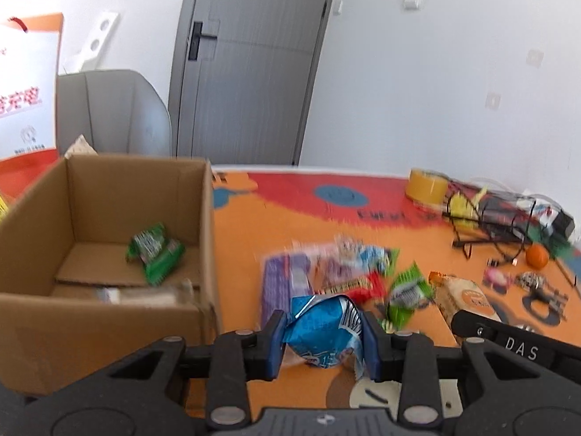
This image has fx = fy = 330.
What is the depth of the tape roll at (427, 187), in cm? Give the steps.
Real size ~ 7.8 cm
Opposite edges: (407, 183), (447, 191)
Size in the image = sqrt((447 - 407)**2 + (191 - 183)**2) = 41 px
Depth = focal length * real size / size in the image = 330 * 7.8 / 41 = 62.8 cm
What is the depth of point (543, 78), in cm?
66.7
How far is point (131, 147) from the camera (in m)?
0.811
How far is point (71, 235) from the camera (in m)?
0.262
